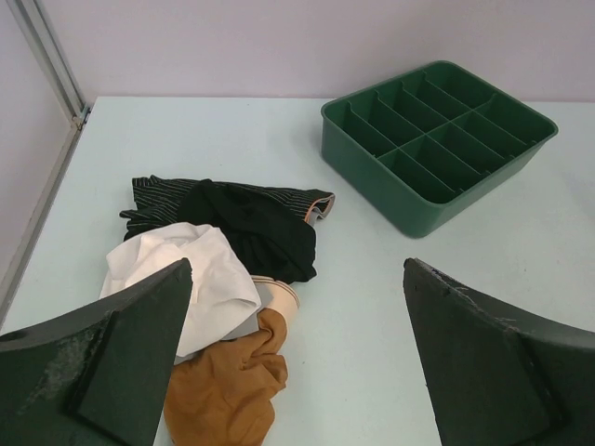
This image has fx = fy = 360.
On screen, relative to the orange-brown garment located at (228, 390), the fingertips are higher.
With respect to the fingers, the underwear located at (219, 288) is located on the left.
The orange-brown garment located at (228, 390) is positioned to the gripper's left.
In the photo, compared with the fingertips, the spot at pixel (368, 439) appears lower.
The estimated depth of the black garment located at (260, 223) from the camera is 416 mm.
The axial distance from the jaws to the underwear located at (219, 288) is 89 mm.
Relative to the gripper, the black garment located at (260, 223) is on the left.
